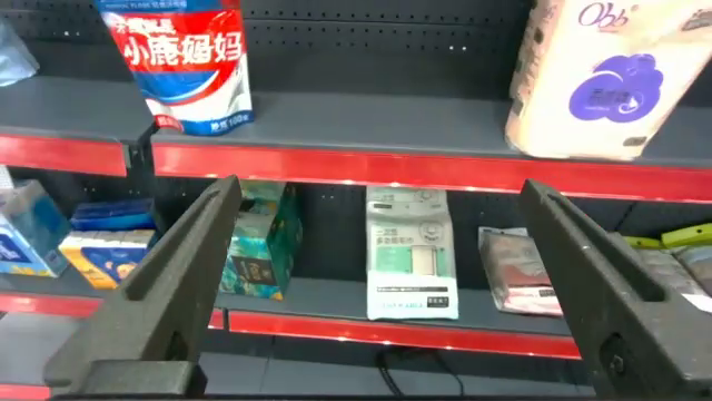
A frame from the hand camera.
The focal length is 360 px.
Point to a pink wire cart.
The camera can't see the pink wire cart from here.

